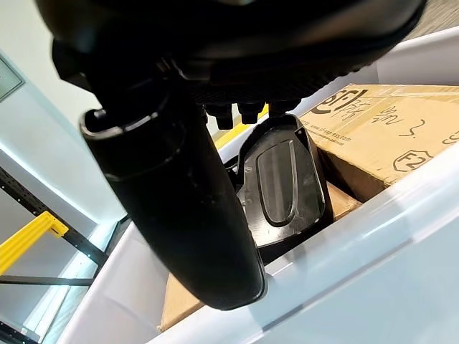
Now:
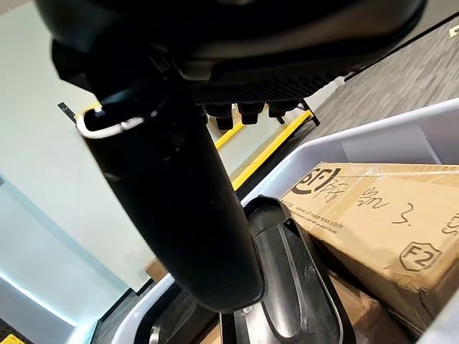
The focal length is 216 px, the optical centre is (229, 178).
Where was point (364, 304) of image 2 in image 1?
[349, 204]
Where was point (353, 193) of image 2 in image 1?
[371, 112]
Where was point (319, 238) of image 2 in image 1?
[325, 150]
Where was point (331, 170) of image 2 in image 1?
[357, 92]
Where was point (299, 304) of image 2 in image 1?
[292, 201]
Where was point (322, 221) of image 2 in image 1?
[332, 136]
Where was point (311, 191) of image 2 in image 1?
[330, 111]
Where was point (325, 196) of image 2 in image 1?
[343, 114]
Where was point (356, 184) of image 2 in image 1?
[377, 104]
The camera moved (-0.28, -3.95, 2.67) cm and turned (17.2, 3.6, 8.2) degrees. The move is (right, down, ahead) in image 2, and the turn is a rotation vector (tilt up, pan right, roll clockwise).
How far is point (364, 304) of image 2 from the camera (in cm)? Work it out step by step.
In image 1: (349, 204)
Lens distortion: small
With the camera's turn undone = (349, 204) rotated by (-17.2, -3.6, -8.2) degrees = (347, 254)
Disparity in y = 254 - 304 = -50 px
Pixels from centre = 254 - 178 = 76 px
Depth = (focal length * move down - pixels from centre * move ahead) / disparity = (216 * (-3.95) - 76 * 2.67) / (-50) = (-853.2 - 202.92) / (-50) = -1056.12 / (-50) = 21.1 cm
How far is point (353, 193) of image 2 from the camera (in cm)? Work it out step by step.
In image 1: (371, 112)
Lens distortion: small
With the camera's turn undone = (371, 112) rotated by (-17.2, -3.6, -8.2) degrees = (340, 163)
Disparity in y = 163 - 193 = -30 px
Pixels from centre = 163 - 178 = -15 px
Depth = (focal length * move down - pixels from centre * move ahead) / disparity = (216 * (-3.95) - (-15) * 2.67) / (-30) = (-853.2 - (-40.05)) / (-30) = -813.15 / (-30) = 27.1 cm
